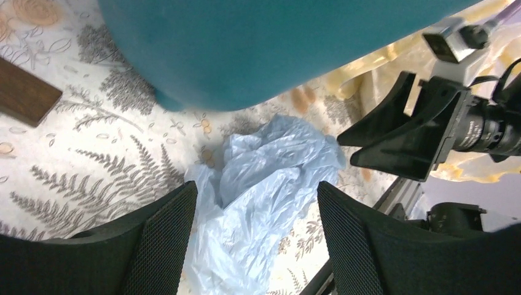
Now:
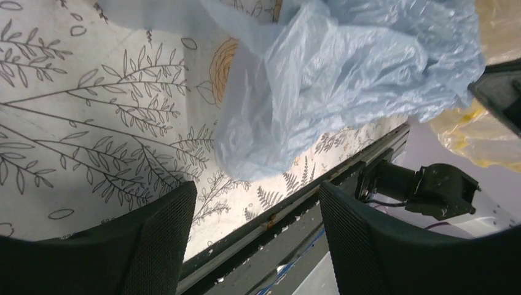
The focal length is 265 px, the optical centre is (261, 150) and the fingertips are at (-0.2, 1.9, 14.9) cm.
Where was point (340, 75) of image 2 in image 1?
[248, 224]
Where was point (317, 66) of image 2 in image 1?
[229, 233]
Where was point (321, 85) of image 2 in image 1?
[239, 239]
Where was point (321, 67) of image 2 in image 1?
[232, 231]
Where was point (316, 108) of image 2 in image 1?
[248, 248]
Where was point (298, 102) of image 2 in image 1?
[233, 257]
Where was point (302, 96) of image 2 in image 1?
[233, 252]
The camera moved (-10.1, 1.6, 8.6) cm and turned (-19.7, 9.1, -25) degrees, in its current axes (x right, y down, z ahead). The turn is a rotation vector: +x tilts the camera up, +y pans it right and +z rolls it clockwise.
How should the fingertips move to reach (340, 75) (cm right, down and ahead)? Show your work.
Same point in image 1: (248, 224)
Lens distortion: small
Corrected for the turn = (248, 224) rotated by (19.7, -9.1, 25) degrees = (196, 113)
Shift in x = 196 - 340 = -144 px
Pixels from centre = 196 - 261 = -65 px
Depth = (focal length * move right - pixels from centre * move ahead) / shift = (265 * (-10.1) - (-65) * 8.6) / (-144) = (-2676.5 - (-559)) / (-144) = -2117.5 / (-144) = 14.7 cm
Right of the camera = (x - centre x) * depth / focal length = (340 - 261) * 14.7 / 265 = 4.4 cm
Down from the camera = (y - centre y) * depth / focal length = (75 - 150) * 14.7 / 265 = -4.2 cm
From the fingertips = (right, down, depth) - fingertips = (4.4, -4.2, 14.7) - (-0.2, 1.9, 14.9) = (4.6, -6.1, -0.2) cm
If I closed now, would that point be between the fingertips? no
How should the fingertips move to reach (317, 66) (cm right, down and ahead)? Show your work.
Same point in image 1: (229, 233)
Lens distortion: small
Corrected for the turn = (229, 233) rotated by (19.7, -9.1, 25) degrees = (175, 113)
Shift in x = 175 - 317 = -142 px
Pixels from centre = 175 - 261 = -86 px
Depth = (focal length * move right - pixels from centre * move ahead) / shift = (265 * (-10.1) - (-86) * 8.6) / (-142) = (-2676.5 - (-739.6)) / (-142) = -1936.9 / (-142) = 13.6 cm
Right of the camera = (x - centre x) * depth / focal length = (317 - 261) * 13.6 / 265 = 2.9 cm
Down from the camera = (y - centre y) * depth / focal length = (66 - 150) * 13.6 / 265 = -4.3 cm
From the fingertips = (right, down, depth) - fingertips = (2.9, -4.3, 13.6) - (-0.2, 1.9, 14.9) = (3.1, -6.2, -1.3) cm
If I closed now, would that point be between the fingertips? no
